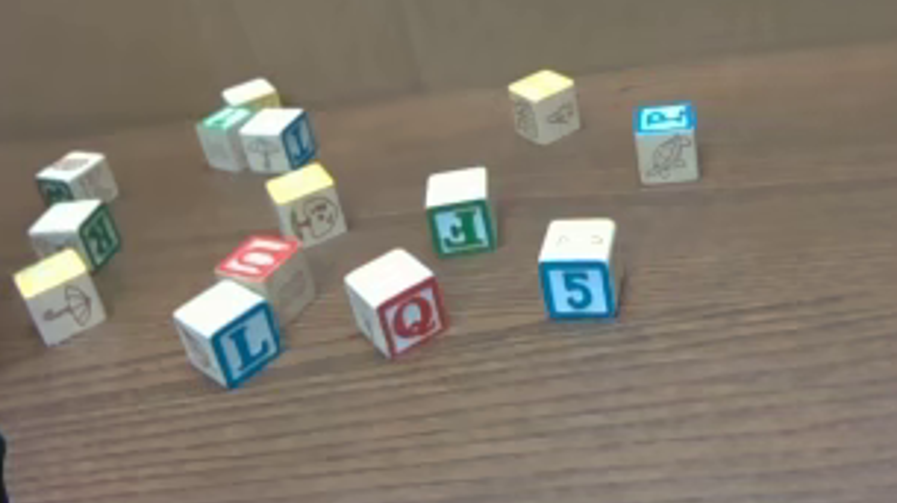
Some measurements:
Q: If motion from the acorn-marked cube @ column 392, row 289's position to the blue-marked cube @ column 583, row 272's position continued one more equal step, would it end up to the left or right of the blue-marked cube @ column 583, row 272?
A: right
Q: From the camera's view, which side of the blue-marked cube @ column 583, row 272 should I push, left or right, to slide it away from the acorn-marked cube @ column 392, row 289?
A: left
